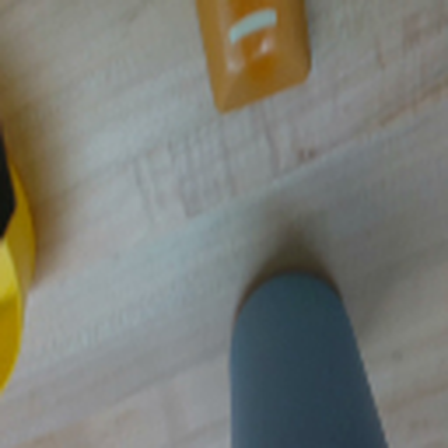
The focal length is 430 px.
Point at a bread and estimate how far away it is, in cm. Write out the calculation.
Pixel: (257, 47)
Endpoints: (209, 56), (305, 38)
Apparent size = √((305 - 209)² + (56 - 38)²) = 98 px
Real size ≈ 4.4 cm
Depth = focal length × real size / apparent size = 430 × 4.4 / 98 = 19.3 cm
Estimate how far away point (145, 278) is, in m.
0.26
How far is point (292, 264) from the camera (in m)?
0.26
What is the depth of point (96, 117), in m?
0.23
